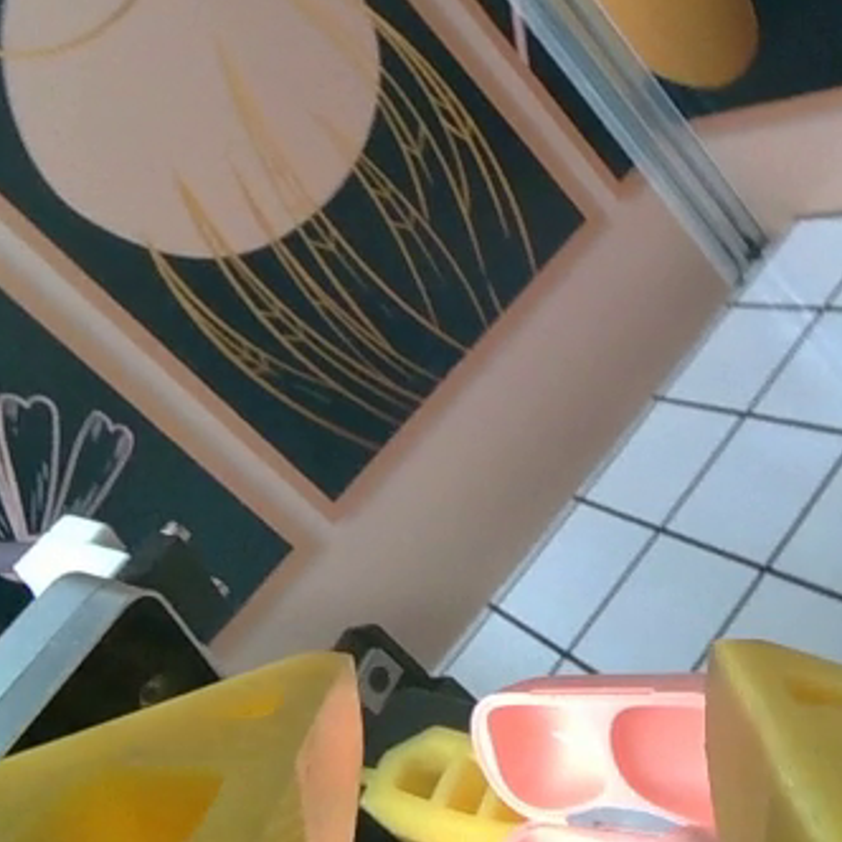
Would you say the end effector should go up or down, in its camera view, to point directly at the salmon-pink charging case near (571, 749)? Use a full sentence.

The gripper, to aim squarely at the salmon-pink charging case near (571, 749), must move in the image down.

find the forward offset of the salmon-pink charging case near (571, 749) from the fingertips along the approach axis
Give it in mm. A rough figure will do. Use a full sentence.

The axial distance from the jaws to the salmon-pink charging case near (571, 749) is 44 mm.

